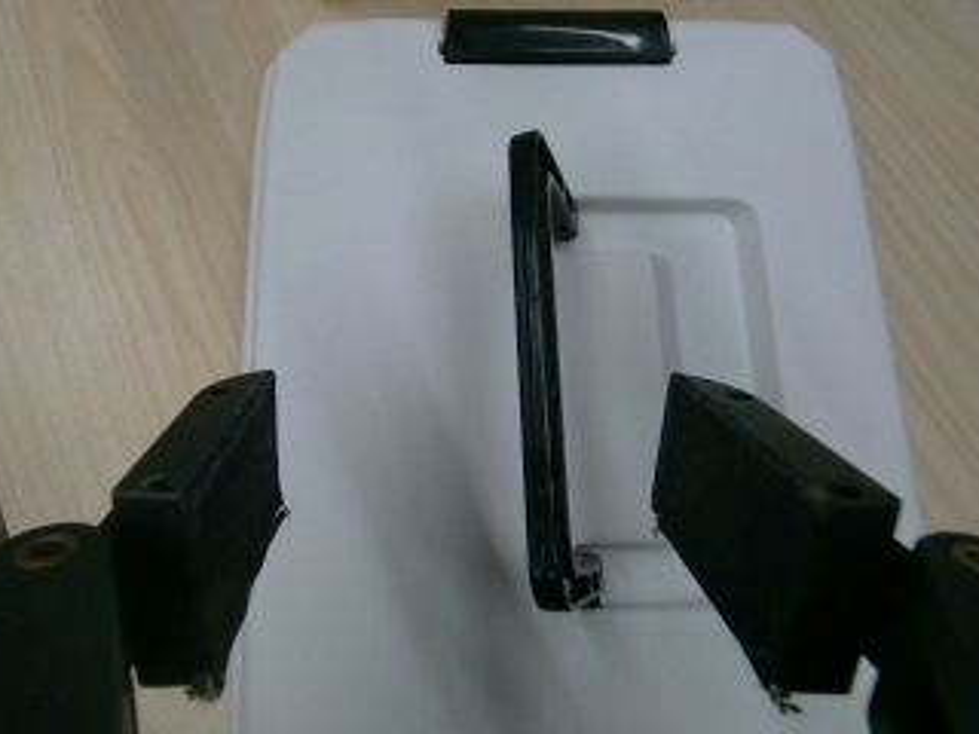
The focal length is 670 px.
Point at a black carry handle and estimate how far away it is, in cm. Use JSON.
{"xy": [546, 218], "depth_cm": 14.8}
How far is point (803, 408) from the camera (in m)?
0.18
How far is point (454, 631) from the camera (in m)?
0.17
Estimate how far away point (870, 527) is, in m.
0.07
